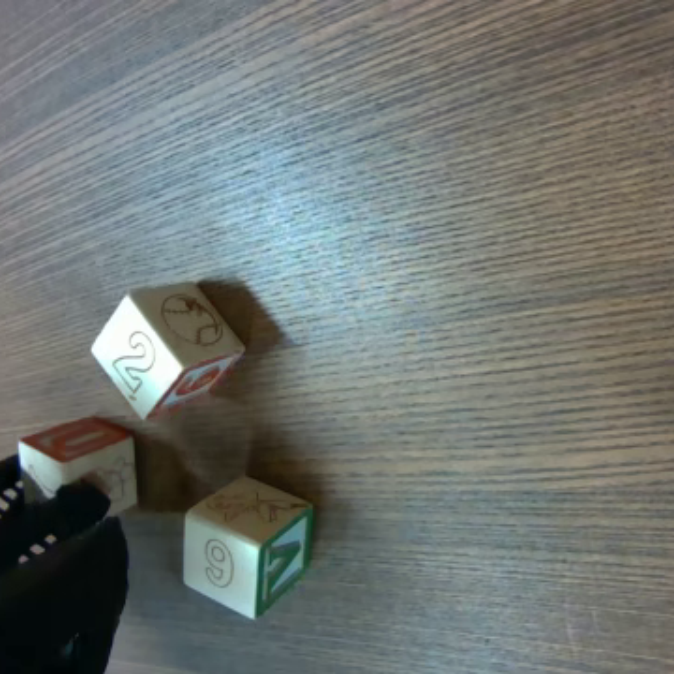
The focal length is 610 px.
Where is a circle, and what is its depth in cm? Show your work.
Pixel: (190, 317)
Edges: (169, 297), (214, 342)
Span in the image = √((214 − 169)² + (342 − 297)²) = 64 px
Real span ≈ 2.0 cm
Distance from the camera = focal length × real span / span in the image = 610 × 2.0 / 64 = 19.1 cm
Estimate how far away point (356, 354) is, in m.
0.189
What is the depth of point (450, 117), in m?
0.160
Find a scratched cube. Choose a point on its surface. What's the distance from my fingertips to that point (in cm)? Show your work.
Where the fingertips would meet: pixel (418, 558), depth ≈ 9.5 cm
Scratched cube: pixel (248, 527), depth ≈ 19.1 cm
Ahead = object depth − fingertip depth = 19.1 − 9.5 = 9.6 cm
Right of the fingertips ≈ -5.4 cm
Down from the fingertips ≈ 2.5 cm
Distance = √(ahead² + right² + down²) = √(9.6² + (-5.4)² + 2.5²) = 11.3 cm
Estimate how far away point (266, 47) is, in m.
0.179
